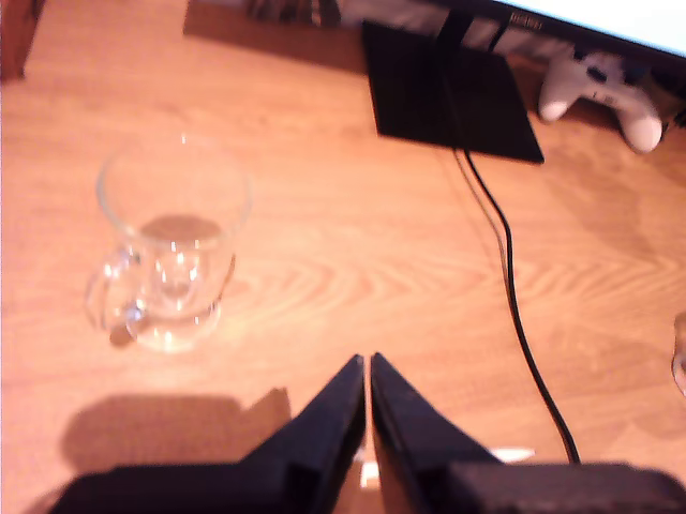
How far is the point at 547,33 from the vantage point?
430 mm

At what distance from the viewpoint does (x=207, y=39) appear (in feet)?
1.504

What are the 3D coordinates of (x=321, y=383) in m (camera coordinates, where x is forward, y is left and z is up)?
(0.302, 0.021, -0.073)

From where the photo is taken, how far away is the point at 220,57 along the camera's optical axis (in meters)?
0.448

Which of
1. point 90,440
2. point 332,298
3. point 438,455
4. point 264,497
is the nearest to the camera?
point 264,497

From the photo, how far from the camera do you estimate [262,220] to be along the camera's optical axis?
0.359 m

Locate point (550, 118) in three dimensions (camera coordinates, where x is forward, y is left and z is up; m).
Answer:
(0.554, -0.222, 0.169)

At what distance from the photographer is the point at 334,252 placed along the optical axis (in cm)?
36.3

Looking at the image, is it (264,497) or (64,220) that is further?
(64,220)

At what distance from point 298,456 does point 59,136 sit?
354 millimetres

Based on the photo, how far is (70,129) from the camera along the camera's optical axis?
0.351 metres

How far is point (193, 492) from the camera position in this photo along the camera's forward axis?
0.055 metres

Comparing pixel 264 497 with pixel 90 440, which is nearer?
pixel 264 497

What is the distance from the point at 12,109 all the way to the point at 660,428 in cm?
52.8

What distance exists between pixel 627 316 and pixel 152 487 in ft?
1.478

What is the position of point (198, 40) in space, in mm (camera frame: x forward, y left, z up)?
(453, 145, 212)

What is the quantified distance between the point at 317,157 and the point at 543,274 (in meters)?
0.219

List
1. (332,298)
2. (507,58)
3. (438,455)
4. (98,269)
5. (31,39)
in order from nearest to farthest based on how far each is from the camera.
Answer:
(438,455) < (98,269) < (332,298) < (31,39) < (507,58)

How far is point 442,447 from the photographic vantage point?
83 mm

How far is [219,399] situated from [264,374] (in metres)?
0.030

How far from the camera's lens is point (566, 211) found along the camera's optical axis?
1.576 feet

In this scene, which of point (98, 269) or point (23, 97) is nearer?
point (98, 269)

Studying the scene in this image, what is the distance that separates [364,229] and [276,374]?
5.58 inches
